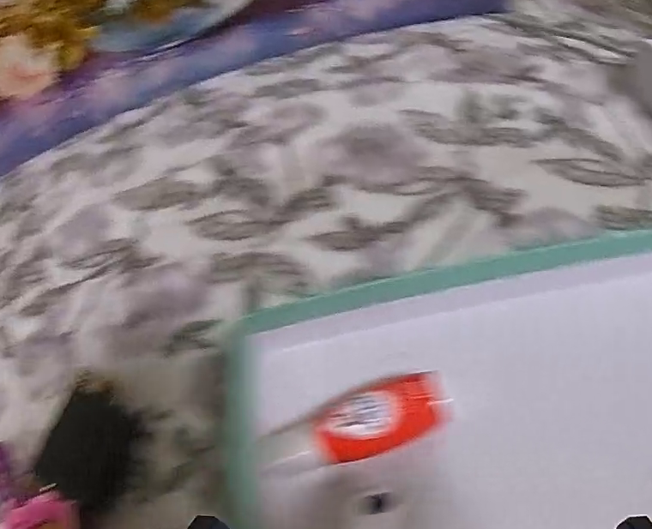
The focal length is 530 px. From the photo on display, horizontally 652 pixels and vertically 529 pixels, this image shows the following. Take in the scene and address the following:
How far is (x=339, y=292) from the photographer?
0.764 ft

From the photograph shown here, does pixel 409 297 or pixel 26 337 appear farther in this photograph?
pixel 26 337

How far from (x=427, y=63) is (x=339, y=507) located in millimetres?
329

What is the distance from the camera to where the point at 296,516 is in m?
0.20

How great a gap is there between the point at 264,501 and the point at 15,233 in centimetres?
34.6

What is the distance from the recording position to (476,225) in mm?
277

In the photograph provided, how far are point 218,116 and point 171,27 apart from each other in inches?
4.34

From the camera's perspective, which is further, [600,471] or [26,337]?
[26,337]

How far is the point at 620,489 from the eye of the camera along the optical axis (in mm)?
172

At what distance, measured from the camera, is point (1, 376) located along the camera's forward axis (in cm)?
31.0

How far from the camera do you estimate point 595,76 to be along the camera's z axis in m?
0.34

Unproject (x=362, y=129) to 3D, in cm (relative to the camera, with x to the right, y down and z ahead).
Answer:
(2.2, -9.3, 35.1)

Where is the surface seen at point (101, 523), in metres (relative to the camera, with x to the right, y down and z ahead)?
(-0.120, 0.122, 0.227)

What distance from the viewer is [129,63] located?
1.449ft

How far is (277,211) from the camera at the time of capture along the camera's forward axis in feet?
1.05

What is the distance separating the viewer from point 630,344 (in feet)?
0.69

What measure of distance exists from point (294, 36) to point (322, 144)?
0.16 meters

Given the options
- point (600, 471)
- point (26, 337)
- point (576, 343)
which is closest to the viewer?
point (600, 471)

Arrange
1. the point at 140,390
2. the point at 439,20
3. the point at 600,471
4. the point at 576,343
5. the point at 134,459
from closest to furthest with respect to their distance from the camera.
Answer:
the point at 600,471 < the point at 576,343 < the point at 134,459 < the point at 140,390 < the point at 439,20

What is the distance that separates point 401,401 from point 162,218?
22.3 cm

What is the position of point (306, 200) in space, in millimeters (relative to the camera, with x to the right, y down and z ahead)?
(-12, -39, 320)

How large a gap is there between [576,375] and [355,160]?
0.628 ft

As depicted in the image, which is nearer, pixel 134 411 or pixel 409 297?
pixel 409 297
